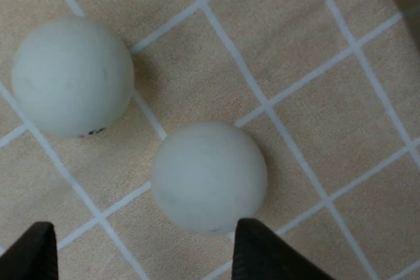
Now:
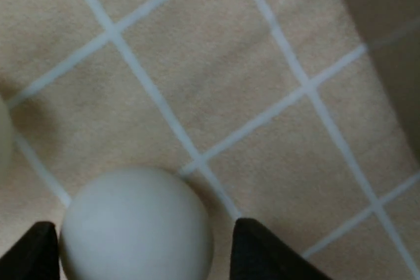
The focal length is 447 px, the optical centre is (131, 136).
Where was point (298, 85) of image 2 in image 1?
[347, 45]
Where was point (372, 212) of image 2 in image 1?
[407, 152]
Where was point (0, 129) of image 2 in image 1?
[130, 67]
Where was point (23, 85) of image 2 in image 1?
[134, 43]
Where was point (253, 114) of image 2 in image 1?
[310, 68]
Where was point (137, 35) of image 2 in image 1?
[220, 5]
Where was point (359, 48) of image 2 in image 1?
[396, 16]
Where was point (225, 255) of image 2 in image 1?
[285, 183]
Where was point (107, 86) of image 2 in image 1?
[196, 44]
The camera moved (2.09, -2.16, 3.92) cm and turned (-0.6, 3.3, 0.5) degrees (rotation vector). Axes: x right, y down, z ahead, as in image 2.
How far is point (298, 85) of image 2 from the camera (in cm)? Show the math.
Same point in image 1: (347, 45)
Lens distortion: small
Corrected for the turn = (347, 45) rotated by (0.6, -3.3, -0.5) degrees = (316, 41)
Disparity in y = 41 − 85 = -44 px
Pixels from centre = 41 − 136 = -95 px
Depth = (focal length × move down − pixels from centre × move ahead) / disparity = (447 × (-2.16) − (-95) × 3.92) / (-44) = (-965.52 − (-372.4)) / (-44) = -593.12 / (-44) = 13.5 cm
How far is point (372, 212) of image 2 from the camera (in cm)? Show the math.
Same point in image 1: (407, 152)
Lens distortion: small
Corrected for the turn = (407, 152) rotated by (0.6, -3.3, -0.5) degrees = (373, 145)
Disparity in y = 145 − 212 = -67 px
Pixels from centre = 145 − 136 = 9 px
Depth = (focal length × move down − pixels from centre × move ahead) / disparity = (447 × (-2.16) − 9 × 3.92) / (-67) = (-965.52 − 35.28) / (-67) = -1000.8 / (-67) = 14.9 cm
